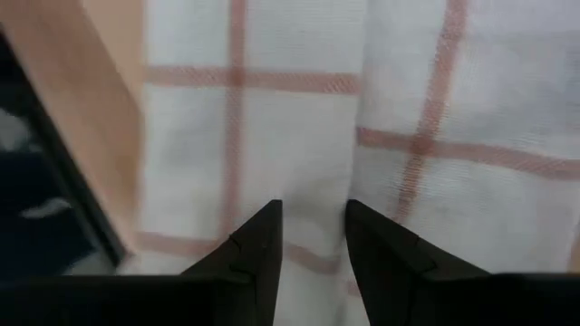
Q: From the viewpoint of this shot, is the checked cloth at (299, 118) under 5 cm away? Return a boolean.
A: False
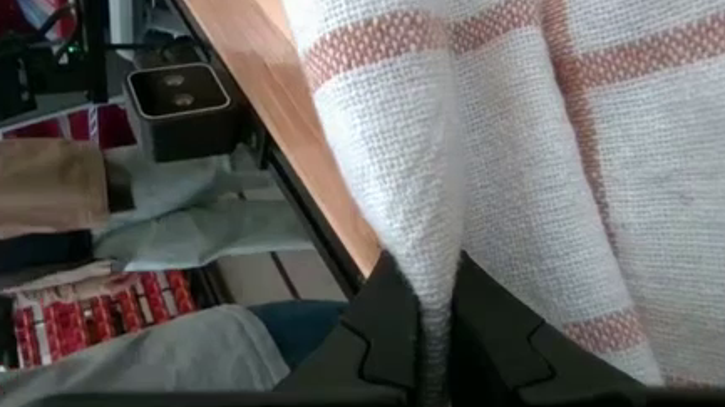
Q: From the viewpoint of this shot, is the surface at (181, 151) under 10 cm away? Return a boolean.
A: False
